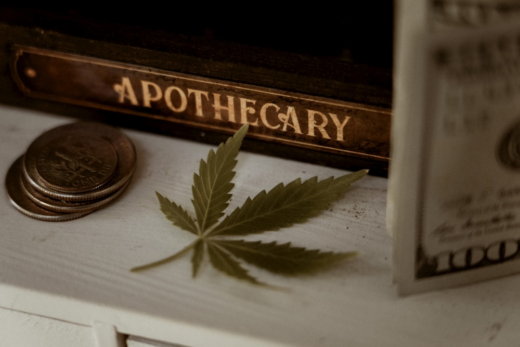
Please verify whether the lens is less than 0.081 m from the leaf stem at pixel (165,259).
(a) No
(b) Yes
(a) No
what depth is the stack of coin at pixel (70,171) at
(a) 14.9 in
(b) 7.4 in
(b) 7.4 in
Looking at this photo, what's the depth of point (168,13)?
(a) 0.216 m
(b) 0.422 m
(a) 0.216 m
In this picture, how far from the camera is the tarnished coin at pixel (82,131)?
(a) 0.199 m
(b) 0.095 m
(a) 0.199 m
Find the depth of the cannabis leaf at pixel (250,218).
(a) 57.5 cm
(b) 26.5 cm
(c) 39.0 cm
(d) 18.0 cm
(d) 18.0 cm
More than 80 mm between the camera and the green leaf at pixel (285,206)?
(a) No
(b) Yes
(b) Yes
